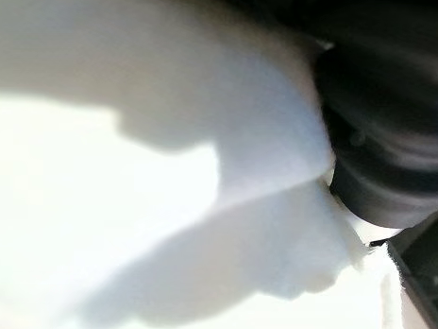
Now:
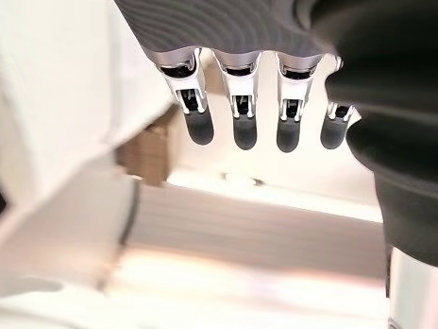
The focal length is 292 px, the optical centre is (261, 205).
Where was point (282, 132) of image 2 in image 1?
moved
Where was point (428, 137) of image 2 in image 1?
on the gripper
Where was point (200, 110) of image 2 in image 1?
moved
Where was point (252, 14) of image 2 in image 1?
moved
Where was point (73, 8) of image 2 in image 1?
out of view
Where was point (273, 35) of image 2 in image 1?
moved
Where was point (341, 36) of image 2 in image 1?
on the gripper
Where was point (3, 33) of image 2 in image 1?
out of view
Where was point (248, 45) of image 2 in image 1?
moved
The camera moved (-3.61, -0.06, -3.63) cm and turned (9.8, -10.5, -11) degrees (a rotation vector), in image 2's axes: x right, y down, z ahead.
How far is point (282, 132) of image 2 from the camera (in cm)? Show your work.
In image 1: it moved, so can't triangulate
Depth ≈ 17.9 cm
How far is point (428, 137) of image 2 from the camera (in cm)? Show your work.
In image 1: it moves with the camera, so can't triangulate
Depth ≈ 5.3 cm
